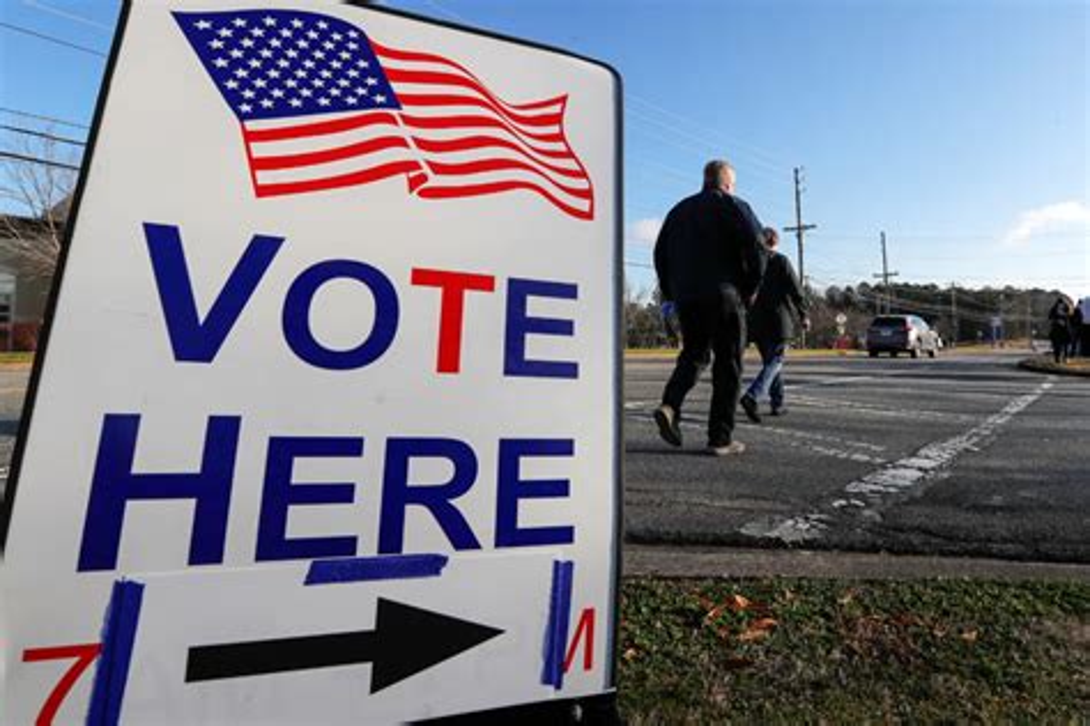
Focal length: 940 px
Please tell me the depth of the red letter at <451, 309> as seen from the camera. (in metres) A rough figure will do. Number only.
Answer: 1.01
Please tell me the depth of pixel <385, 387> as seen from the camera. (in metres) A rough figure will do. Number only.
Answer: 0.97
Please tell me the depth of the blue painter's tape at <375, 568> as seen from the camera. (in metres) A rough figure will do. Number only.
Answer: 0.95
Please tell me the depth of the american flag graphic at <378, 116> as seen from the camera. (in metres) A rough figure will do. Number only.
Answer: 1.00
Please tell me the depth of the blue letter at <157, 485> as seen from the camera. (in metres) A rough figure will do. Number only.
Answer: 0.87
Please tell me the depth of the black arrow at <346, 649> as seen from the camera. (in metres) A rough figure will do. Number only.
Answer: 0.93
